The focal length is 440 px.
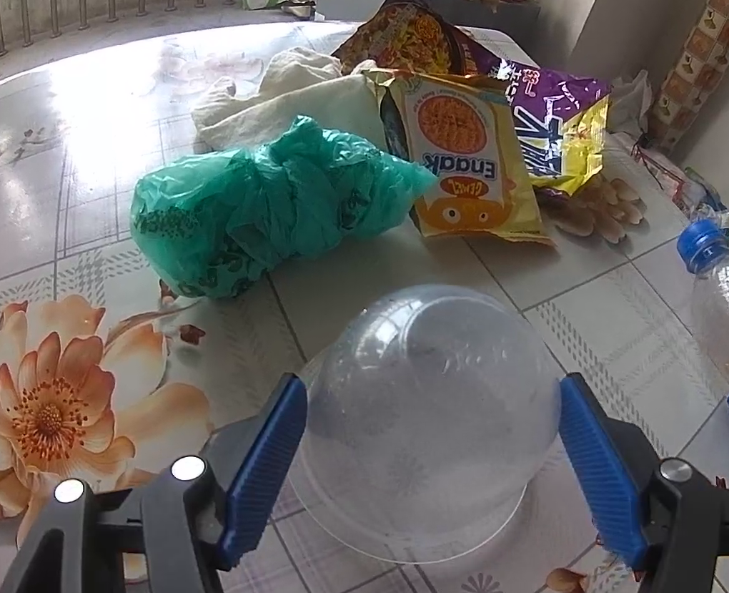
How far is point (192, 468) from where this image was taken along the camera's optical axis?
0.07 meters

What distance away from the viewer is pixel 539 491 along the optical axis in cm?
14.4

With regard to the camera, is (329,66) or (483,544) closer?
(483,544)

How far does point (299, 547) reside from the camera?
4.91 inches

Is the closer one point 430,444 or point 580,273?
point 430,444

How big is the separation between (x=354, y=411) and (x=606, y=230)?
218 millimetres

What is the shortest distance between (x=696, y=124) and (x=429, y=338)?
184.9cm

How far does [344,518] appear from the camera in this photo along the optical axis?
0.13 meters

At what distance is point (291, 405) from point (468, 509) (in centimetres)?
5.5

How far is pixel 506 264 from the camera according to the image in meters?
0.21

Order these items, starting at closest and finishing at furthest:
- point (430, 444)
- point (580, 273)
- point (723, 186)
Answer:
point (430, 444) → point (580, 273) → point (723, 186)

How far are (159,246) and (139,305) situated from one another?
0.05 metres

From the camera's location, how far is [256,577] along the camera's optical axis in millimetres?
116

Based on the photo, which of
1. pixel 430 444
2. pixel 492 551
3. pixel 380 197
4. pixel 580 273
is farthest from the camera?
pixel 580 273

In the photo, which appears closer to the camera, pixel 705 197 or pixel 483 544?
pixel 483 544

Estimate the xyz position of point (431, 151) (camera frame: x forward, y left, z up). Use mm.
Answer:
(212, -33, 73)

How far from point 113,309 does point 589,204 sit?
0.28 meters

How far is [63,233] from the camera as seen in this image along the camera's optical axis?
186mm

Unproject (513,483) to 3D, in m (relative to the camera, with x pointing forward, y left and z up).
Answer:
(0.106, -0.038, -0.051)

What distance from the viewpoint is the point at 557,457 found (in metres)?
0.15

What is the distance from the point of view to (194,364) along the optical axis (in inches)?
6.28

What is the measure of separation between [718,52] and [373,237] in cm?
157.1

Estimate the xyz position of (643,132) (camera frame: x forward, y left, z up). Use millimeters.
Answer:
(1263, -986, 587)
